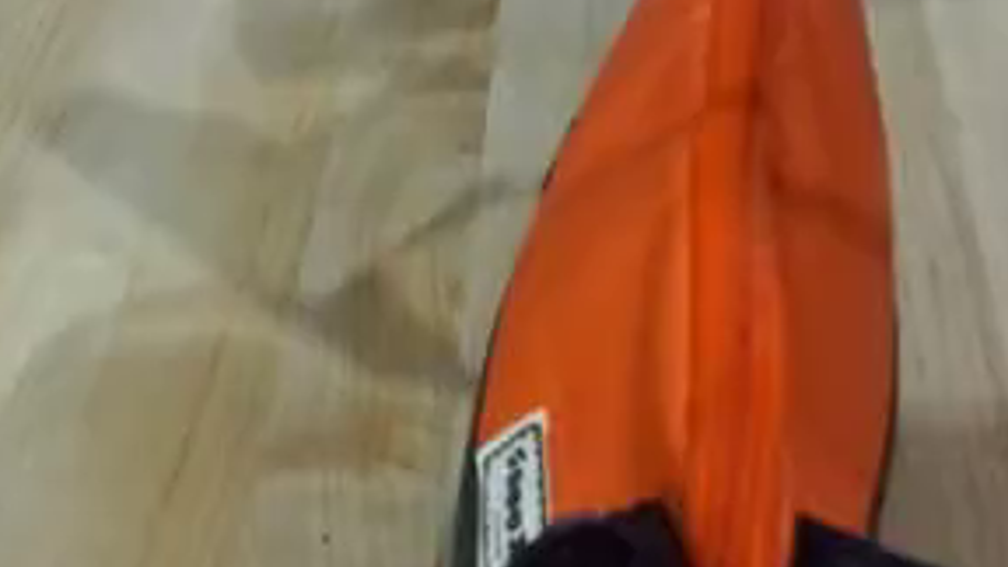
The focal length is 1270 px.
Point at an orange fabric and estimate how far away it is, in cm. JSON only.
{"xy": [694, 334], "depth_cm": 19.6}
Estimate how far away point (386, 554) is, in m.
0.289
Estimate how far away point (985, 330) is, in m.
0.324
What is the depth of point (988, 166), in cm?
36.3
